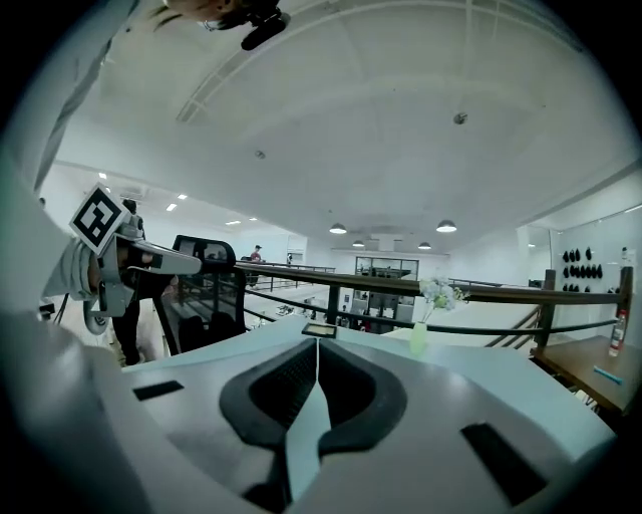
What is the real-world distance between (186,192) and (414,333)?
3775 millimetres

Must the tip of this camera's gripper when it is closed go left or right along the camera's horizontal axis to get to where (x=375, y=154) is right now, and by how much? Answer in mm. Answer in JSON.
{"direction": "right", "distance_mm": 1079}

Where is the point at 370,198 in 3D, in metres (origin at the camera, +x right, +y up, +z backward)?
(1.373, 1.846, -3.942)

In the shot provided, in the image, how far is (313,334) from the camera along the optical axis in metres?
0.601

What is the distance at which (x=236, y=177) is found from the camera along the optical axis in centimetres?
249.8

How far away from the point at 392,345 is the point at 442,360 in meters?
0.200

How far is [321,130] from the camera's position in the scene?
2070 mm

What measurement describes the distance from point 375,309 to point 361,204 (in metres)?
4.729

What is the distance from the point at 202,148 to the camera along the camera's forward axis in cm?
171.9

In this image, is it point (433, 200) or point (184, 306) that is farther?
point (433, 200)

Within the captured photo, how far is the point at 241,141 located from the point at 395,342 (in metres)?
3.145

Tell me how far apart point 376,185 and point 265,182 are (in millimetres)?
2621

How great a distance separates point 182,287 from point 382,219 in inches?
216.38

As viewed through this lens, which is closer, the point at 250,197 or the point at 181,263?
the point at 181,263

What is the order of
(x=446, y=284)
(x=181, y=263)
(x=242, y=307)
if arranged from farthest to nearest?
(x=242, y=307), (x=446, y=284), (x=181, y=263)

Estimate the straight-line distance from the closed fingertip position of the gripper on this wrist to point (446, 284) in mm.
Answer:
526

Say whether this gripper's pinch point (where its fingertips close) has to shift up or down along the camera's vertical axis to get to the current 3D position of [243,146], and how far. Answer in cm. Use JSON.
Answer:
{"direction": "up", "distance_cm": 202.8}

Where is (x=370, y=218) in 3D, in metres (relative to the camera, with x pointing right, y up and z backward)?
(1.721, 1.610, -5.061)

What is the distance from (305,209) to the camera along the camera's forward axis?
418.4 centimetres

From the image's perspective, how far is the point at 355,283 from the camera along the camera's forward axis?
2.537 feet

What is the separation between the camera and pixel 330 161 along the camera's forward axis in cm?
274.3

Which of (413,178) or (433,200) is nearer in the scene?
(413,178)

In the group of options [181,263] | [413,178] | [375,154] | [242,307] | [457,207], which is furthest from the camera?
[457,207]

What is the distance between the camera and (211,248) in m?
0.717

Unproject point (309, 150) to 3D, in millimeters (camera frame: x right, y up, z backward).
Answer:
(-222, 2108, -2416)

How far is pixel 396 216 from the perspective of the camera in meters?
4.660

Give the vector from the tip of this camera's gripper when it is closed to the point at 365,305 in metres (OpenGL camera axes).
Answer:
(2.106, -1.915, -6.844)
